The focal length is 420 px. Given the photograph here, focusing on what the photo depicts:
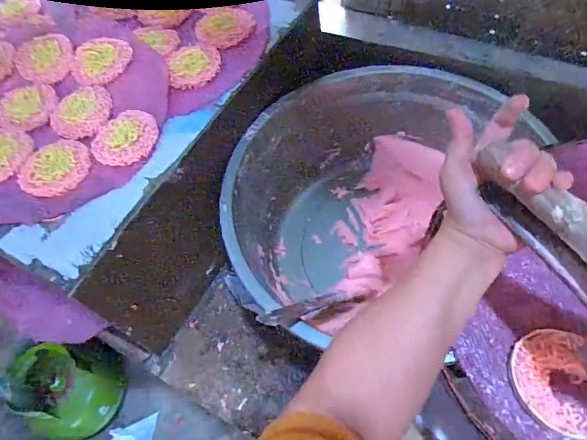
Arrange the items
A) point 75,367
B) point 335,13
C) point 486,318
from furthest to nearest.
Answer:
point 75,367, point 335,13, point 486,318

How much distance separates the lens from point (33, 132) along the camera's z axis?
0.512 m

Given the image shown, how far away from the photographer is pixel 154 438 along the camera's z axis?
50.80 inches

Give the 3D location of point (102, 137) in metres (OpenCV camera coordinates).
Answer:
(-0.223, -0.096, 0.494)

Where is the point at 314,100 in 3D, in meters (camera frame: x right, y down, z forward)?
(0.032, -0.179, 0.636)

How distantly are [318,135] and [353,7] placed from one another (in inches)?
12.91

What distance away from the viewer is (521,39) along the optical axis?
2.293 feet

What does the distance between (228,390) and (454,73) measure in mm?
549

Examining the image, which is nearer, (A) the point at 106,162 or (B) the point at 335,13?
(A) the point at 106,162

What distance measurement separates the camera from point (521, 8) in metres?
0.672

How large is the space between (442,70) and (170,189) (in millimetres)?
428

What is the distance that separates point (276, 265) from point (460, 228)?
351 mm

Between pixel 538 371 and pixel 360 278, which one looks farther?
pixel 360 278

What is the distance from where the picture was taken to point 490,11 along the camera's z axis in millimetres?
698

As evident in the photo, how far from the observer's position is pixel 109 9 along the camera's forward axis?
2.024 ft

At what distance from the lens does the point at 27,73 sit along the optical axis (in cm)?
56.4

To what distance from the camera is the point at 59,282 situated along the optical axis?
0.413m

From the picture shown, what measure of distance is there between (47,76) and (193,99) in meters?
0.207

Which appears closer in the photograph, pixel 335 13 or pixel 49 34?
pixel 49 34

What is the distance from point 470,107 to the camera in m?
0.615

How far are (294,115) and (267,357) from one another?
35.4 centimetres

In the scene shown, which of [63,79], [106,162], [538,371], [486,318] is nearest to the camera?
[538,371]

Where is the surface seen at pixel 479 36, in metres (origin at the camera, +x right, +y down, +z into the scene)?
(0.321, -0.316, 0.730)
